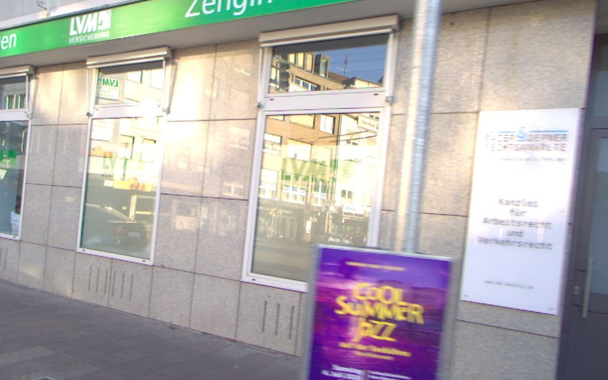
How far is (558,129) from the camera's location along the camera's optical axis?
4.08m

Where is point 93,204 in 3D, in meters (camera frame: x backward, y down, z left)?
(-6.65, 0.20, 3.02)

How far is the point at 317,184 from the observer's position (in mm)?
4977

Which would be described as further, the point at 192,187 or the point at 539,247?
the point at 192,187

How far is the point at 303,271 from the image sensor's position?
4887 millimetres

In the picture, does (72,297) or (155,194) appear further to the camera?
(72,297)

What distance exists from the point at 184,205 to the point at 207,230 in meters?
0.45

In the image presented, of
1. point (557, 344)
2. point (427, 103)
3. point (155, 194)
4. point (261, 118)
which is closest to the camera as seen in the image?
point (427, 103)

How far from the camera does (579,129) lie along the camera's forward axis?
4.03 m

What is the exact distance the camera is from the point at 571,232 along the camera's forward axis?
3962mm

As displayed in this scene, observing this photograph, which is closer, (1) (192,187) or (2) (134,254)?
(1) (192,187)

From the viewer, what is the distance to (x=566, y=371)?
4.40 m

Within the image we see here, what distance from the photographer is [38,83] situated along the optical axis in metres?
7.13

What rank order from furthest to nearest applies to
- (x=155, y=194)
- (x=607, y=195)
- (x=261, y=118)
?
(x=155, y=194), (x=261, y=118), (x=607, y=195)

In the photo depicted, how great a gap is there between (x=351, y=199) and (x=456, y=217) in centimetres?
98

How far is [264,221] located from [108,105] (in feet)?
9.20

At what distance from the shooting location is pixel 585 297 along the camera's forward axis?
448 centimetres

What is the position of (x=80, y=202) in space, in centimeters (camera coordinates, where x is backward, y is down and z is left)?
(-648, 16, 314)

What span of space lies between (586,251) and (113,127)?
236 inches

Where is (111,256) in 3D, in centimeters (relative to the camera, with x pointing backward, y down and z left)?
(-610, 84, 255)

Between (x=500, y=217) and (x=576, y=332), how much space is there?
1300 mm

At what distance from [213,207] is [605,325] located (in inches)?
155

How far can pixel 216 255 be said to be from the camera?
5.39 m
